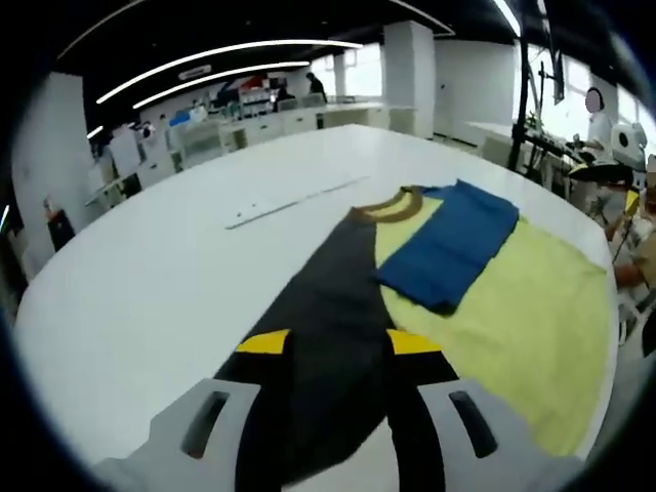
Estimate the true distance between the surface at (503, 310) and the thin strip seen at (292, 202). A rough figure will do. around 34 centimetres
How far back from the lens is the surface at (289, 214)? A rough figure will do. around 33 centimetres
Work out how far the surface at (440, 215) is from the surface at (289, 214). A rough figure will do. around 23 centimetres
Could you work out the distance between the surface at (367, 190) and the surface at (351, 336)? A rough figure will do. around 28 centimetres
Is it the surface at (367, 190) or the surface at (351, 336) that's closer to the camera? the surface at (351, 336)
Find out if the thin strip seen at (292, 202) is farther than 88 centimetres from the camera
True or false? false
Looking at this photo, what's the depth of the surface at (440, 215)? A rough figure will do. around 29 centimetres
